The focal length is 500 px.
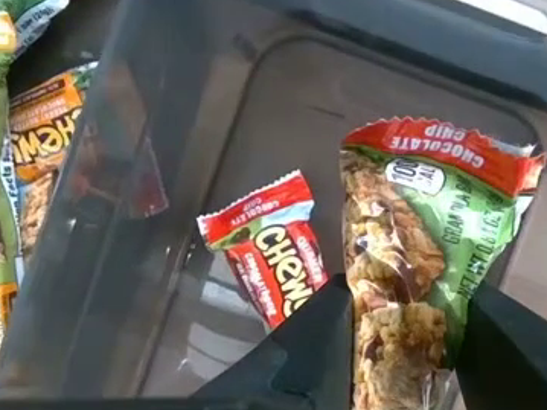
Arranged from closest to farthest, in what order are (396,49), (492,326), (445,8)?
(492,326), (445,8), (396,49)

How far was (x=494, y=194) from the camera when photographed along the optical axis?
86mm

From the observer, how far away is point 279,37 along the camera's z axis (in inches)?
7.40

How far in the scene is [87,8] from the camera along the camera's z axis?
0.640 feet

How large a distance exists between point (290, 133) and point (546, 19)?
0.320 ft

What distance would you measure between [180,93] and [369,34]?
75 mm

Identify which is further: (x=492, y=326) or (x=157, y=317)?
(x=157, y=317)

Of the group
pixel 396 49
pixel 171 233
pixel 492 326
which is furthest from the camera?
pixel 171 233

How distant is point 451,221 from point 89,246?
142 millimetres

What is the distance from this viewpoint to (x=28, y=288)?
175 mm

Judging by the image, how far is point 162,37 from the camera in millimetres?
195

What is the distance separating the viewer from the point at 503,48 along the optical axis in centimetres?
15.4

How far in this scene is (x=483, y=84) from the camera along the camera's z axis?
0.558ft

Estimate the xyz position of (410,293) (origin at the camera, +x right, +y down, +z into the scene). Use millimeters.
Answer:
(25, 16, 86)

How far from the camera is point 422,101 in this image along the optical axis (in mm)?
180

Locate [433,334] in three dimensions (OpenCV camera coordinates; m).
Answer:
(0.029, 0.023, 0.085)

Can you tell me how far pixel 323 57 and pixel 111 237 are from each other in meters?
0.104

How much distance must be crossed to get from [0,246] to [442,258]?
0.146m

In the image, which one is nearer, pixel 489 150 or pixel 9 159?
pixel 489 150

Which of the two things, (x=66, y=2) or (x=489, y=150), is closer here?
(x=489, y=150)

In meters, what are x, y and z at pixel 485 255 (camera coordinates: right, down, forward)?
(0.038, 0.009, 0.085)

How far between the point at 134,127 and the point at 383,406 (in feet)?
0.473

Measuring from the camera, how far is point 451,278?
85mm
